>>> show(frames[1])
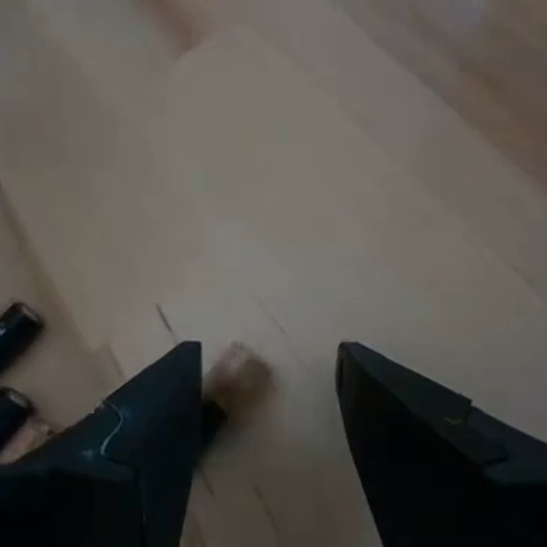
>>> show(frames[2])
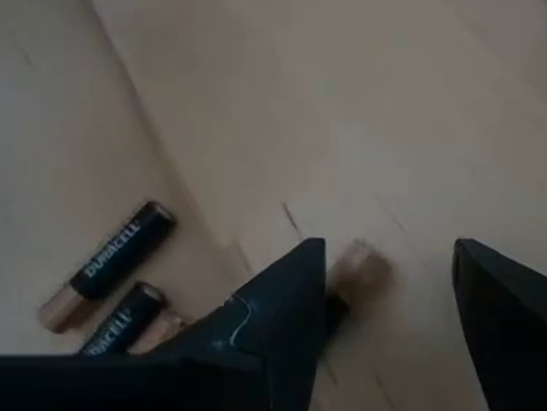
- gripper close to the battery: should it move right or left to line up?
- left
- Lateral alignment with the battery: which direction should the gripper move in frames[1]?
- left
